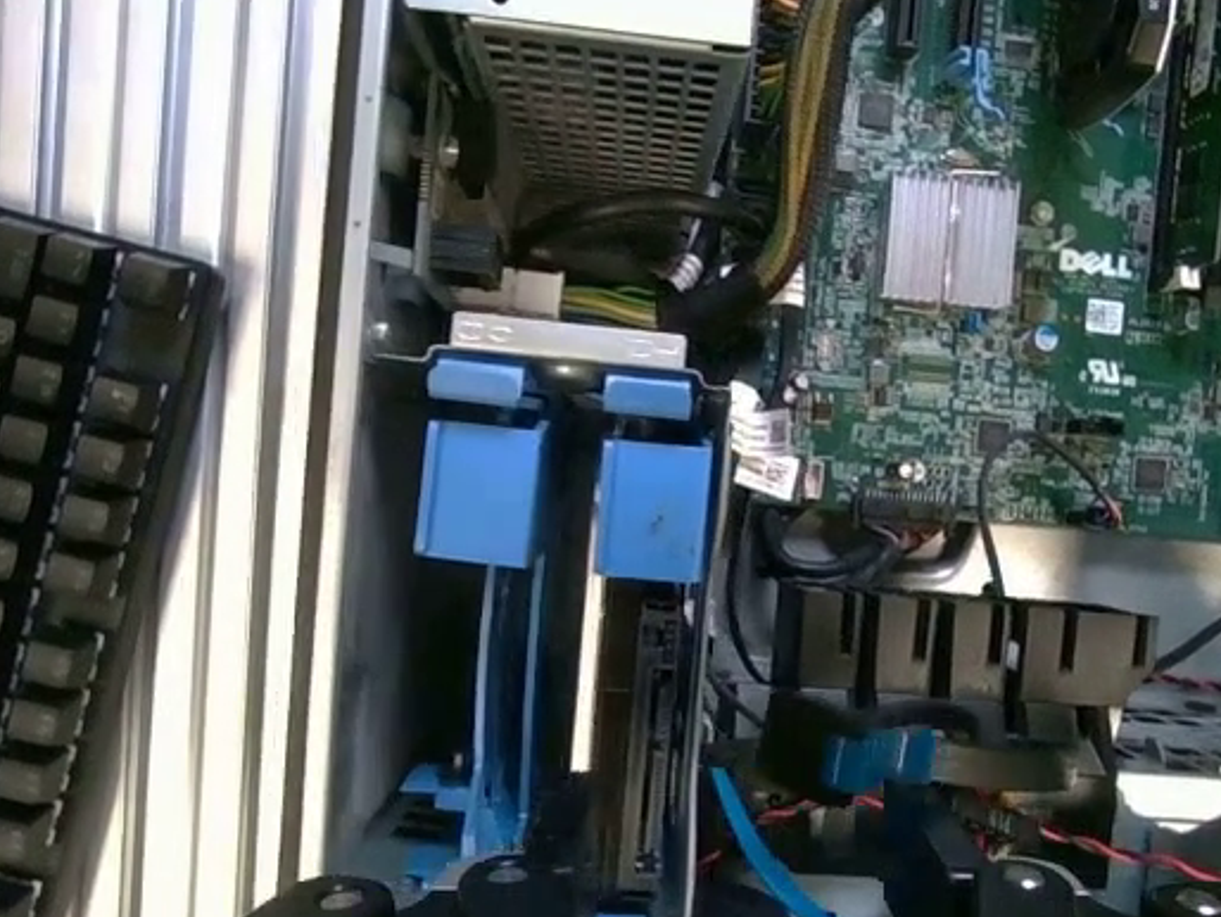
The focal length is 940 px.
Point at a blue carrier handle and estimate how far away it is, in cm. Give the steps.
Pixel: (654, 509)
Opposite edges: (647, 581), (657, 445)
Size in the image = √((657 - 647)² + (581 - 445)²) = 136 px
True size ≈ 2.6 cm
Depth = focal length × true size / size in the image = 940 × 2.6 / 136 = 18.0 cm
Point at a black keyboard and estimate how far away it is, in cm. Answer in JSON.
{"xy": [34, 599], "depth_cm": 29.8}
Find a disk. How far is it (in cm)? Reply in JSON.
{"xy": [640, 751], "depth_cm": 18.7}
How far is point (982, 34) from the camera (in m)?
0.319
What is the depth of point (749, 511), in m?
0.323
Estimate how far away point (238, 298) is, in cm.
32.9
